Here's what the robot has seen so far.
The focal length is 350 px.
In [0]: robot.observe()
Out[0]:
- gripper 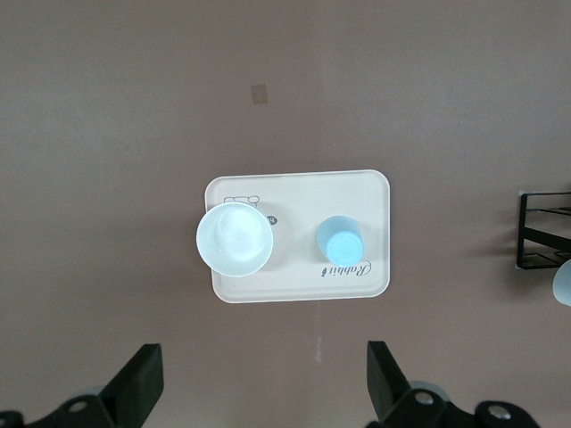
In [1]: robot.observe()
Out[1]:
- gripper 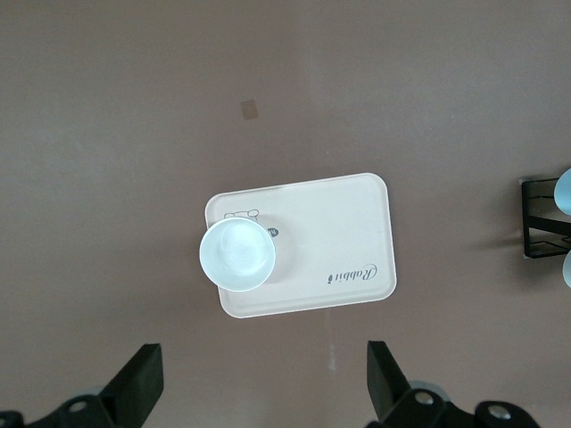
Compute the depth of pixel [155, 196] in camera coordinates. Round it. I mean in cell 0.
That's 23 inches.
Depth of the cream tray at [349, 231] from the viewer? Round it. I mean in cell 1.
23 inches from the camera.
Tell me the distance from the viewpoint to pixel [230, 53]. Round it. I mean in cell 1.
It's roughly 22 inches from the lens.
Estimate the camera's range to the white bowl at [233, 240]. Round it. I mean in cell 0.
Around 23 inches.
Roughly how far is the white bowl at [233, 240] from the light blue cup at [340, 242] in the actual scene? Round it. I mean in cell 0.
About 7 inches, straight-line.
